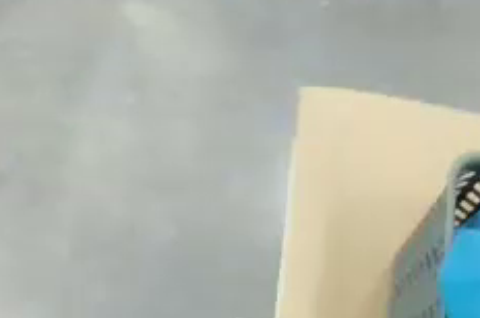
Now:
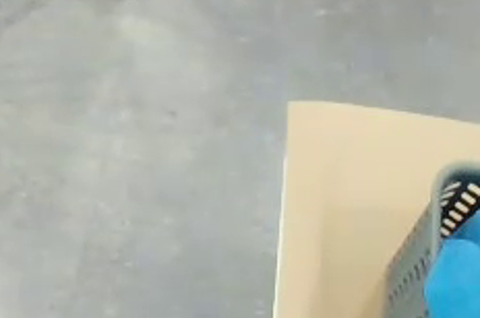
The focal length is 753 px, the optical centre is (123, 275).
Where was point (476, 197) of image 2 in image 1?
out of view
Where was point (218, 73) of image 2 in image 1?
[219, 60]
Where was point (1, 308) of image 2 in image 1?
out of view
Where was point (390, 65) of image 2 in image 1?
[392, 59]
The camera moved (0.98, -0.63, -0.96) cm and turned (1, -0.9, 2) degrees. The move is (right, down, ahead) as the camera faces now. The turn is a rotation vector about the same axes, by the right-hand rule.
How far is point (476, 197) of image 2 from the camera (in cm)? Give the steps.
Same point in image 1: out of view, so can't triangulate
Depth by eye ≈ 42.1 cm
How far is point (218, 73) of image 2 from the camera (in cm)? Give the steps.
Same point in image 1: (219, 60)
Lens distortion: too large to triangulate
Depth by eye ≈ 153.6 cm
